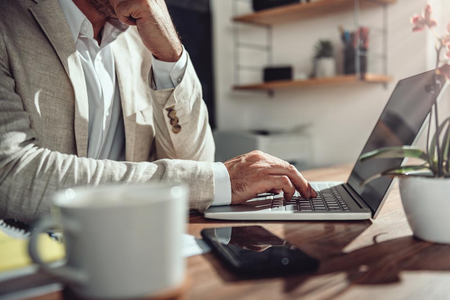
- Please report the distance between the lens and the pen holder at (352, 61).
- Close to 219.1cm.
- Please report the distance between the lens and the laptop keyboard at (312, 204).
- Close to 97.7cm.
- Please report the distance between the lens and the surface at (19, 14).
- Close to 111.2cm.
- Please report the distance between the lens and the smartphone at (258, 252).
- Close to 74.6cm.
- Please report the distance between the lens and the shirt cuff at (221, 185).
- Close to 97.7cm.
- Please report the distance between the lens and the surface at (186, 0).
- Close to 257.4cm.
